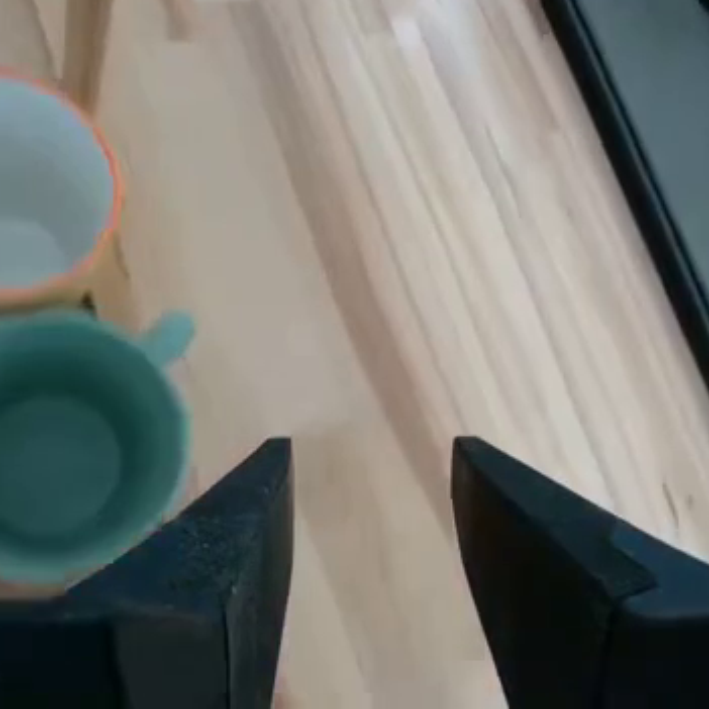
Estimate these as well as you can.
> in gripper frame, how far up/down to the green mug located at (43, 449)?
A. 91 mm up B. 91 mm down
B
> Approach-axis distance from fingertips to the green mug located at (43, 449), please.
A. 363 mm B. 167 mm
B
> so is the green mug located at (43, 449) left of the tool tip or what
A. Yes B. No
A
